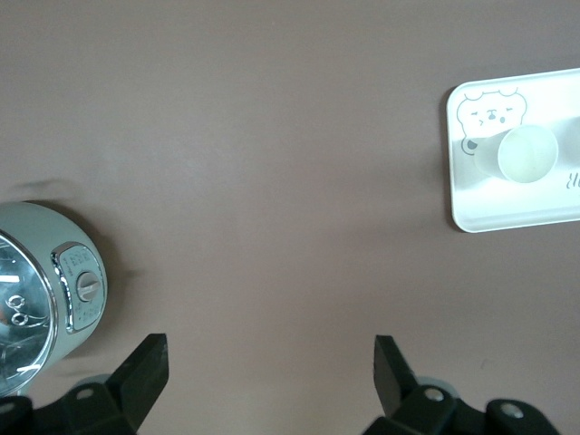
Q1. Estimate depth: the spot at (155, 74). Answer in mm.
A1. 513 mm

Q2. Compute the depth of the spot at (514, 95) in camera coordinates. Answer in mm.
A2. 509 mm

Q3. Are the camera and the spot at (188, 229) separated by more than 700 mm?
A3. no

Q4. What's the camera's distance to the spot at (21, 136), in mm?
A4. 529 mm

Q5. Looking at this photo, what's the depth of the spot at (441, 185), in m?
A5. 0.533 m

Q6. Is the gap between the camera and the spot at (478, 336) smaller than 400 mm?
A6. no

